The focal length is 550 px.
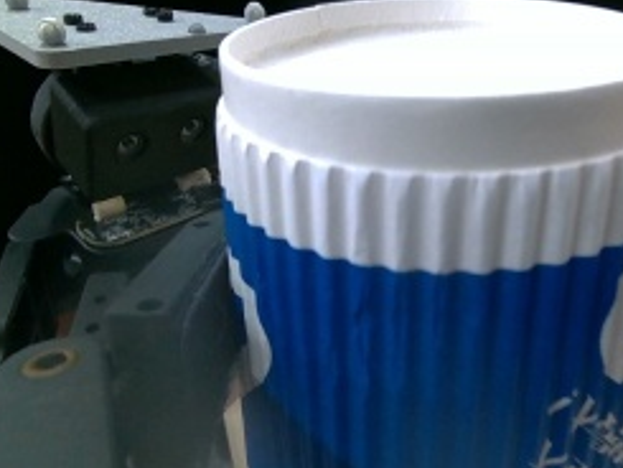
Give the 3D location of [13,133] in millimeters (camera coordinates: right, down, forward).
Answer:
(-546, -188, 1091)

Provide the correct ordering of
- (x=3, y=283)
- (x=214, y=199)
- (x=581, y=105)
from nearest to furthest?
(x=581, y=105) < (x=3, y=283) < (x=214, y=199)

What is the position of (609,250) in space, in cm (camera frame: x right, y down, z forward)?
(3.3, 0.2, 5.7)

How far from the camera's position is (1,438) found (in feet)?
0.19

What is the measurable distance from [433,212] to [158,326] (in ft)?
0.12

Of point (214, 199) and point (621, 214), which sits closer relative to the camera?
point (621, 214)

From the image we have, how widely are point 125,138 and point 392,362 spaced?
0.11 meters

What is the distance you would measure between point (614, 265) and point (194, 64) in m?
0.13

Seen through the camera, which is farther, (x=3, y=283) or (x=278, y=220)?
(x=3, y=283)

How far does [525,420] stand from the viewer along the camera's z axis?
0.205 feet

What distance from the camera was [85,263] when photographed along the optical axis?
0.508 ft

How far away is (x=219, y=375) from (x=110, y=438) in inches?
0.99

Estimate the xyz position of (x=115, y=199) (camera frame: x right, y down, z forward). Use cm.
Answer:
(-5.4, -1.0, 16.2)

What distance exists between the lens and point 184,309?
2.78 inches

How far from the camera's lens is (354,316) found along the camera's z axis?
6.1cm

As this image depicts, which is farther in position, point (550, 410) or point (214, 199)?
point (214, 199)

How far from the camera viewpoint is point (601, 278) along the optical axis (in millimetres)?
58

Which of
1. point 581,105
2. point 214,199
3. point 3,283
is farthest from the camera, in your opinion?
point 214,199

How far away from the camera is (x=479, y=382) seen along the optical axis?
6.0 cm

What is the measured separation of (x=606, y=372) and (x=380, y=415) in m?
0.03

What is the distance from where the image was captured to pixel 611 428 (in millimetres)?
67

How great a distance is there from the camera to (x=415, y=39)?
75 millimetres
